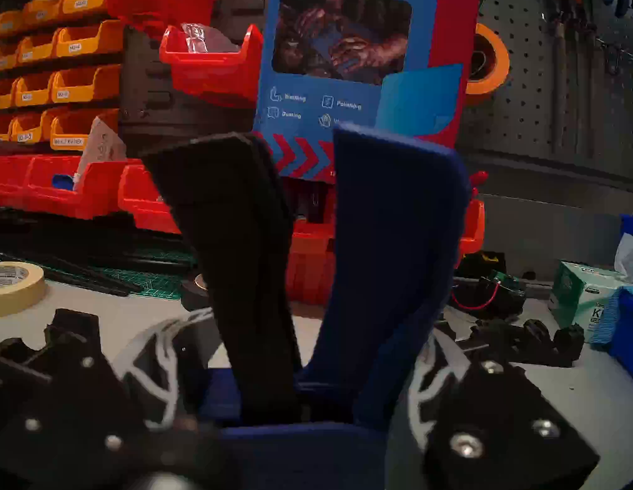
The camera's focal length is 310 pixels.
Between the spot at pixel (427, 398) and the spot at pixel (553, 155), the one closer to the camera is the spot at pixel (427, 398).
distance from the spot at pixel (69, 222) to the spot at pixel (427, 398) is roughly 71 cm
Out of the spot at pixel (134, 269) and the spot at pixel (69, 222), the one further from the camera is the spot at pixel (69, 222).
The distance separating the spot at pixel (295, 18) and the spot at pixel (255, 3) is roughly 27 cm.
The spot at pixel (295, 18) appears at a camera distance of 23 cm.
